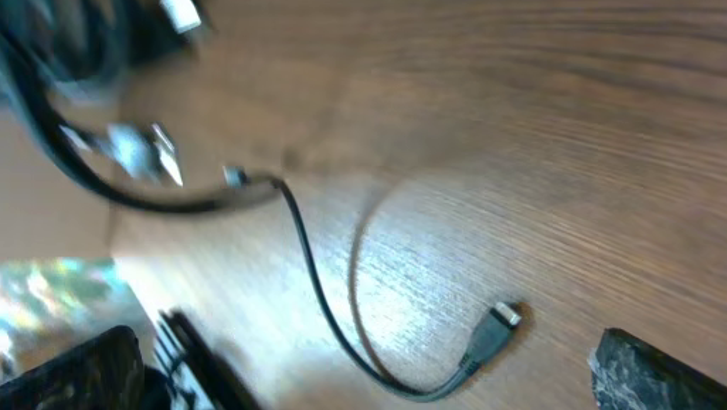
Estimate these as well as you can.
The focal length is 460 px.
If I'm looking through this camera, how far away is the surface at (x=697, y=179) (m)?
0.170 meters

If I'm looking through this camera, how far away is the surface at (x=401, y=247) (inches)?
11.2 inches

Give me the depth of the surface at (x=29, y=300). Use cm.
230.3 centimeters

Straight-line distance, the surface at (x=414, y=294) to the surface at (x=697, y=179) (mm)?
156 millimeters

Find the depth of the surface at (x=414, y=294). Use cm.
27.7 centimeters

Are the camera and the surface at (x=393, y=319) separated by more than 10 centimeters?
Yes

